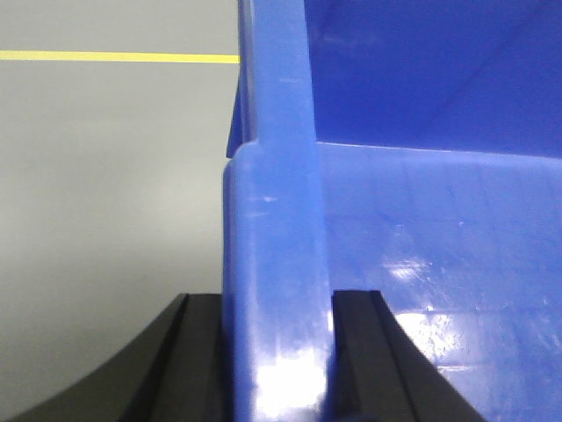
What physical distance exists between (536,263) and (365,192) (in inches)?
5.38

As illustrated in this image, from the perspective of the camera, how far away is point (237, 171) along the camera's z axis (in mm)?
86

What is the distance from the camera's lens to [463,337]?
27.6 cm

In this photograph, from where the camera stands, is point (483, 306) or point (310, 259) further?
point (483, 306)

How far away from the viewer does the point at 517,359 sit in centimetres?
28.3

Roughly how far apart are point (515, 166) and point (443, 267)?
11.8 centimetres

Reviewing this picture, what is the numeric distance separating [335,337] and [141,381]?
35 millimetres

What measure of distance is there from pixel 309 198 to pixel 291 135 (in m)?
0.014

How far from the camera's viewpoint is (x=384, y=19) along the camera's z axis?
21.1cm

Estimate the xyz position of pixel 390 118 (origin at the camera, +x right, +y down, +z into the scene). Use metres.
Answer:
(0.078, -0.048, 0.286)

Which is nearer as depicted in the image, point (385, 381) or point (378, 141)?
point (385, 381)

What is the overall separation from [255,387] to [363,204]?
0.808ft

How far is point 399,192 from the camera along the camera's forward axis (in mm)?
312

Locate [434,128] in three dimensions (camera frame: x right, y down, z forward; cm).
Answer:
(11.3, -4.3, 30.3)

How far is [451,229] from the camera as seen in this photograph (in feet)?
1.013

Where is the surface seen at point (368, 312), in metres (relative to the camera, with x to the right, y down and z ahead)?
(0.020, 0.025, 0.090)

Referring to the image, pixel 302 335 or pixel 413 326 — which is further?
pixel 413 326

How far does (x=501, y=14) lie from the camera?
0.729 ft

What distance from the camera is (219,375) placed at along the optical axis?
8.2 cm

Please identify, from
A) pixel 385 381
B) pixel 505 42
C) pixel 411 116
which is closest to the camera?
pixel 385 381

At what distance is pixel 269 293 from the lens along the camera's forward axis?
7.8cm

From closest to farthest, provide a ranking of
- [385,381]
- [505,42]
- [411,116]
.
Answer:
[385,381]
[505,42]
[411,116]

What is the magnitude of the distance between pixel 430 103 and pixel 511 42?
55 mm
